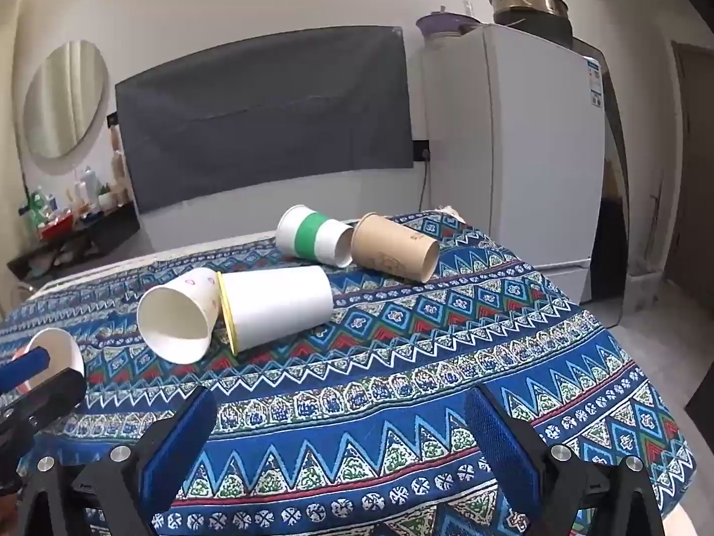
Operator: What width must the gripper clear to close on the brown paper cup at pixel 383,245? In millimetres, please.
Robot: 57 millimetres.
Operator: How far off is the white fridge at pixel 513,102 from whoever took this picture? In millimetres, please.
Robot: 563 millimetres.
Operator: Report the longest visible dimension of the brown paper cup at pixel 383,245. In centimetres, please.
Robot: 10.0 centimetres.
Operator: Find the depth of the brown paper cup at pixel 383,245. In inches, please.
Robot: 13.1 inches.
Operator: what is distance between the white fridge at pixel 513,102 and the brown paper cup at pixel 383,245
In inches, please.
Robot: 25.1 inches.
